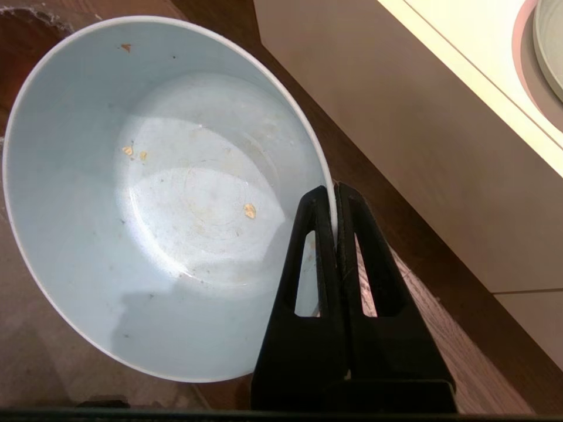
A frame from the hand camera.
I want to know how far the point at <417, 172> is from the camera. In centimeters, please. Leave out the unit.
52.1

What's the depth to the point at <386, 29> in centimeters? Leave out the unit.
37.2

how far away is the point at <555, 350> from the camera in this shot
In centimeters, please. Leave out the unit.
50.9

If I'm looking through this camera, how far away is the point at <13, 377> in centimeters? Leave out the unit.
69.9

What is the distance between the camera and the point at <438, 168> in centimeters? Leave out the unit.
46.1

Between the point at <6, 397> and the point at <530, 333>, which is nearer the lens?
point at <530, 333>

